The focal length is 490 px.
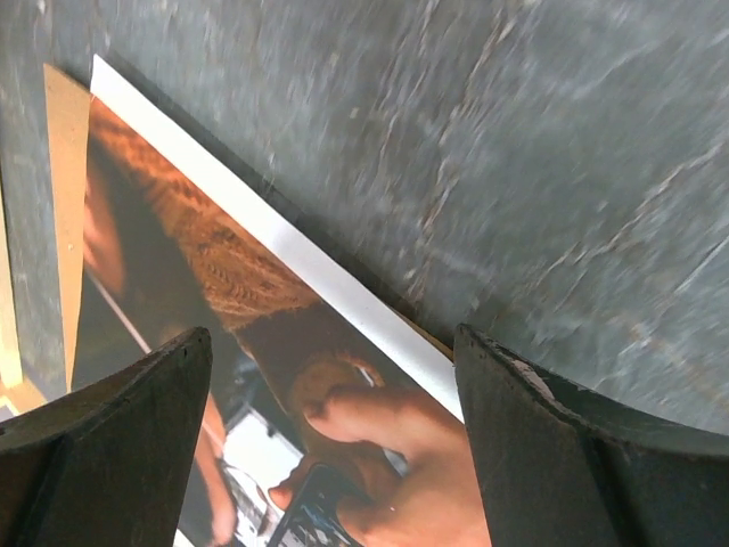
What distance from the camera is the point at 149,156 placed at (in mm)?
197

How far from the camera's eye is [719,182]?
10.5 cm

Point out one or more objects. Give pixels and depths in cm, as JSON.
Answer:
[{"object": "brown cardboard sheet", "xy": [64, 170], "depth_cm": 23.9}]

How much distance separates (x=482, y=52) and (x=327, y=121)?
0.165 feet

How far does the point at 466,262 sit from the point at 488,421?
0.05 meters

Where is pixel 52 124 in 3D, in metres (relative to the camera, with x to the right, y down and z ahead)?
(-0.151, -0.072, 0.229)

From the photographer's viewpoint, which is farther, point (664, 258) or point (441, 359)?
point (441, 359)

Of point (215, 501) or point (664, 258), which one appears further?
point (215, 501)

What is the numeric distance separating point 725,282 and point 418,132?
0.08 meters

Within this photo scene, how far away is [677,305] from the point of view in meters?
0.12

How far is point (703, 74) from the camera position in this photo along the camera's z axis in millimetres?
99

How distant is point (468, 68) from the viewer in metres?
0.12

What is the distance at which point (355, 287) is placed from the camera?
0.17 m

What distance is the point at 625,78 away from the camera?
0.11m

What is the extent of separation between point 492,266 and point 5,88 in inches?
10.36

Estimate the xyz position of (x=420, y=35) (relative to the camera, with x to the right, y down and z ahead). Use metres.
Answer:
(0.014, -0.060, 0.125)

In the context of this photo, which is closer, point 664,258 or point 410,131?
point 664,258

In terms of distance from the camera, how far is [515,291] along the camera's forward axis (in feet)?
0.45
